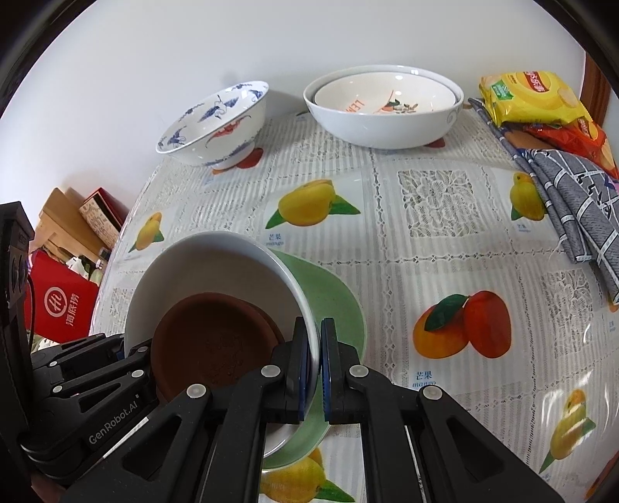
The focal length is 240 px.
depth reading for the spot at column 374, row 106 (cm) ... 28.1
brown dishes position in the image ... column 213, row 341
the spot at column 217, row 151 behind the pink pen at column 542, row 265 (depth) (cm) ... pink pen not visible
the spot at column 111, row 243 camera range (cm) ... 58.1
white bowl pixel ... column 209, row 263
